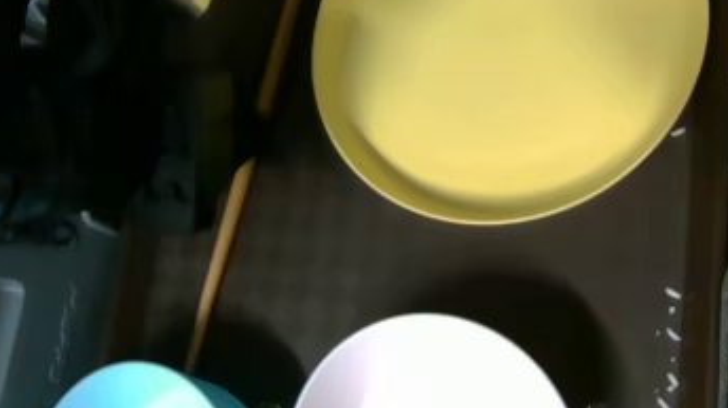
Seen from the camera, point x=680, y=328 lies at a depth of 27.3 centimetres.
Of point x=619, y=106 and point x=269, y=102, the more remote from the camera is point x=269, y=102.
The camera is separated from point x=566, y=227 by 30.0 centimetres.
